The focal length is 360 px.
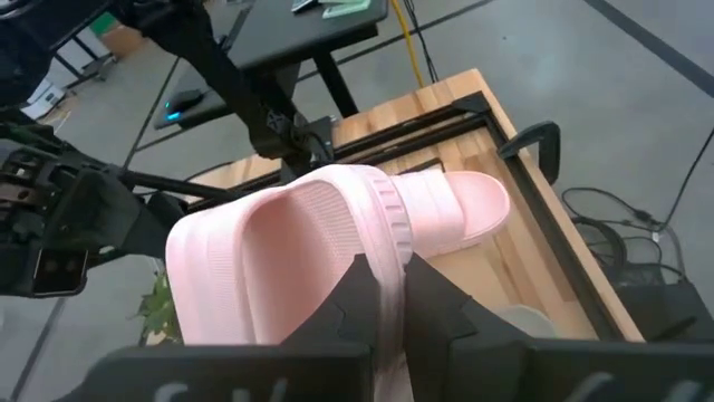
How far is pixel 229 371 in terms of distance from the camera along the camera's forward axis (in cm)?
3.5

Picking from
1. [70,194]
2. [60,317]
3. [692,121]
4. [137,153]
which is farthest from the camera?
[137,153]

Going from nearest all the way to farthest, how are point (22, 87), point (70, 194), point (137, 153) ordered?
point (70, 194) < point (22, 87) < point (137, 153)

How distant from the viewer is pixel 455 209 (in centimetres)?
36.1

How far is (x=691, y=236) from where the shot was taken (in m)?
1.215

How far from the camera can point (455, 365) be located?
0.197 feet

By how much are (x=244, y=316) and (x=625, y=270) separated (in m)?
1.474

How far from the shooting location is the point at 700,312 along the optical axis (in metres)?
0.676

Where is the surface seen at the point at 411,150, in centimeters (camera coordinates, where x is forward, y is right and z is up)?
(71.4, 11.4, 10.5)

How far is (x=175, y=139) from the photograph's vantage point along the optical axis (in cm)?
292.1

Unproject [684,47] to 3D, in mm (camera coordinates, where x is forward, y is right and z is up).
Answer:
(1687, 1565, 736)

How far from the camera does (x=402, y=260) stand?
0.098 meters

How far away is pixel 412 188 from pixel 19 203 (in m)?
0.319

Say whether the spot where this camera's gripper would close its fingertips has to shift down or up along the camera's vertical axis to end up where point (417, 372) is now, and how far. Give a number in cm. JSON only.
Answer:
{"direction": "down", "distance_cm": 2.0}

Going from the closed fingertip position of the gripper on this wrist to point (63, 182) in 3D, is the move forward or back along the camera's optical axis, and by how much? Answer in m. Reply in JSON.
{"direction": "forward", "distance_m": 0.125}

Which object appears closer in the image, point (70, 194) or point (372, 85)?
point (70, 194)

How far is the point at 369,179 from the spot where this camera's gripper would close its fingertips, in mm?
26

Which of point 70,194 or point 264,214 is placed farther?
point 70,194

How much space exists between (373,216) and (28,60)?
363 millimetres

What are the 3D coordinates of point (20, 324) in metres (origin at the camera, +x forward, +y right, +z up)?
(2.288, -2.131, -0.775)

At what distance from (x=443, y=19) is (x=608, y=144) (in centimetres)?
166.3

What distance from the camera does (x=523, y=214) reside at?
546mm

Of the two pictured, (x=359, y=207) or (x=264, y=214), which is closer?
(x=359, y=207)

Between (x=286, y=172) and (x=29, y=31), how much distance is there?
0.492 m

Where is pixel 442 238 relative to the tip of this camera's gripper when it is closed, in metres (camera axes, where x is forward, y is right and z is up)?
(0.254, 0.079, -0.017)

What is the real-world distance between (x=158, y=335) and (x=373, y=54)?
2.641 meters

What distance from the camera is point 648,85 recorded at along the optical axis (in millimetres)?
1639
